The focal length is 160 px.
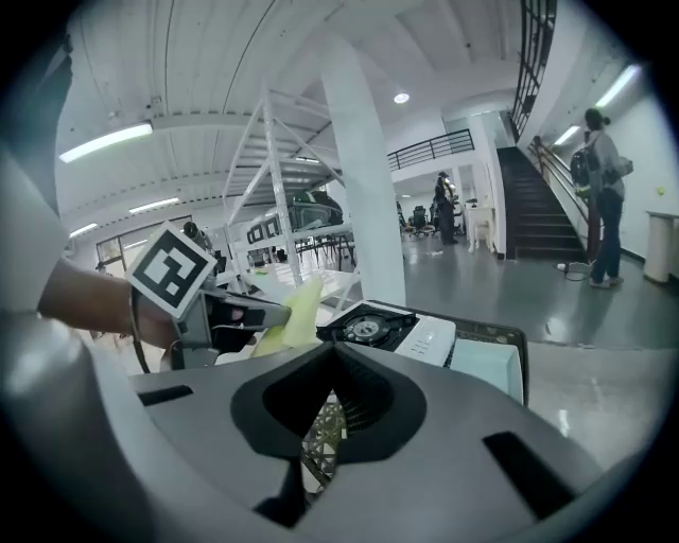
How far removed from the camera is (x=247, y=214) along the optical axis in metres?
1.90

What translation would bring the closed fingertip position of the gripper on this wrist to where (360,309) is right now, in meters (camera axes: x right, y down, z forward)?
(0.089, 0.092, 0.434)

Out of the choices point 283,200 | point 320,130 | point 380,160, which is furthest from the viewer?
point 320,130

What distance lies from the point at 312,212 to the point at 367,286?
616 mm

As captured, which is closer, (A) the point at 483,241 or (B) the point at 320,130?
(B) the point at 320,130

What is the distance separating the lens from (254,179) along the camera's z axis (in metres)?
0.95

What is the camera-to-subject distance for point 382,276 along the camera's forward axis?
1048mm

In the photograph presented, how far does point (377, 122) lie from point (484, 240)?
300.4 cm

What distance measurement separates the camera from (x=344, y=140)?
0.88 metres

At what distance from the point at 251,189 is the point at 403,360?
4.308ft

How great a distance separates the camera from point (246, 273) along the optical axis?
7.443 feet

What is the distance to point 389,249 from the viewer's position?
3.386 ft

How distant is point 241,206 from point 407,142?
5.94m

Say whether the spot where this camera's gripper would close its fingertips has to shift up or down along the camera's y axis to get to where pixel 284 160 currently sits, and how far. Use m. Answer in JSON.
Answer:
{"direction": "up", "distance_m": 0.654}

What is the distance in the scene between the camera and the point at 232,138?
200.8 centimetres

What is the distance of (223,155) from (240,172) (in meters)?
1.83

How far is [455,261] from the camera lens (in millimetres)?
2300

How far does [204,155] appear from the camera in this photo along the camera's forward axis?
83.84 inches

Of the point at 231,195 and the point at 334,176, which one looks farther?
the point at 231,195

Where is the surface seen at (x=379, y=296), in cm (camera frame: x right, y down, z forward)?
(29.6, 20.3, 108.2)

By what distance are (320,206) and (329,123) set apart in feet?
2.60

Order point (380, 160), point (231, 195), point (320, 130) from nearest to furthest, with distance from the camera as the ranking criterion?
point (380, 160), point (320, 130), point (231, 195)

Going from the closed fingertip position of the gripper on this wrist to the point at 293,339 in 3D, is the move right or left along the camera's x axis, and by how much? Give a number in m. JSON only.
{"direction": "left", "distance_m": 0.050}

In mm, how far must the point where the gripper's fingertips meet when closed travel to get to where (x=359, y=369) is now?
35

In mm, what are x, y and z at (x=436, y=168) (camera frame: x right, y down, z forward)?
(3157, -3128, 4123)

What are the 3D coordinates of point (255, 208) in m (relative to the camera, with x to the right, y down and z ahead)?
(-0.936, -0.678, 1.683)

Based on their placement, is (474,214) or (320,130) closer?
(320,130)
